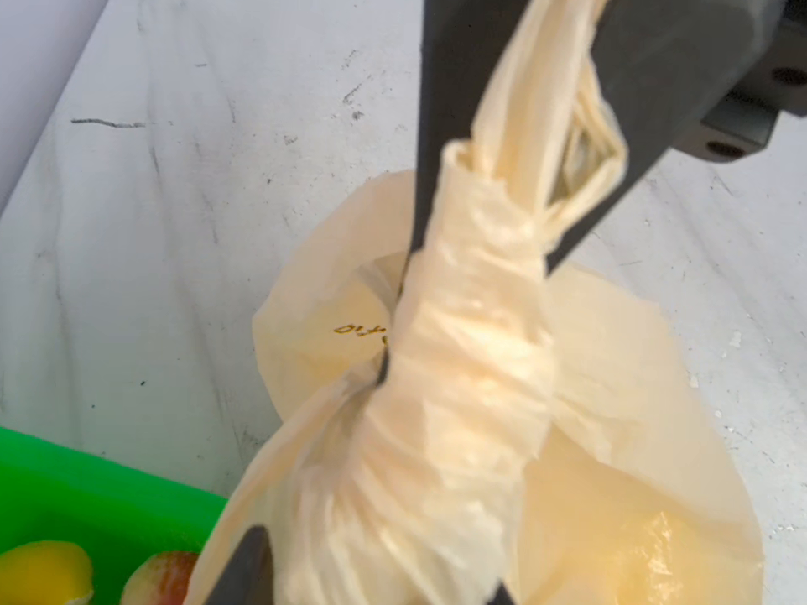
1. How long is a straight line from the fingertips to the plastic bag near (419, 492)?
About 0.038 m.
